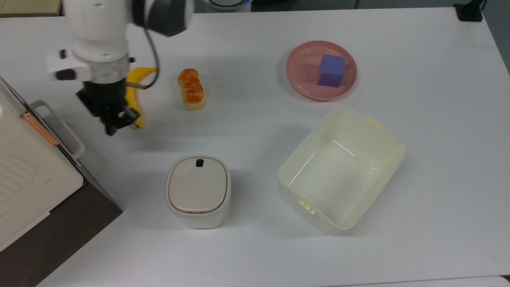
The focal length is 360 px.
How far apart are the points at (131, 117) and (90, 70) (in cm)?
13.5
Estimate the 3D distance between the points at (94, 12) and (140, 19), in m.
0.103
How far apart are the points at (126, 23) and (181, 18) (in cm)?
8.7
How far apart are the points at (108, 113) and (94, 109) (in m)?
0.047
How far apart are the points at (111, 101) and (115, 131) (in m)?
0.124
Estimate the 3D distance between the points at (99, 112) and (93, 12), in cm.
25.2
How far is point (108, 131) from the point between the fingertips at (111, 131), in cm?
1.2
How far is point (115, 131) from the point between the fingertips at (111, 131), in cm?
1.9
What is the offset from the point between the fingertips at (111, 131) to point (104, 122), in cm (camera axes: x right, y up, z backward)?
0.0, 1.6, 3.4
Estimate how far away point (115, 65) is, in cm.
57.2
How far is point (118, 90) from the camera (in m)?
0.629
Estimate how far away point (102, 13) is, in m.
0.492
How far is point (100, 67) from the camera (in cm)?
56.3
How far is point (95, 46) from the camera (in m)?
0.532
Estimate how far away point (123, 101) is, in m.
0.664
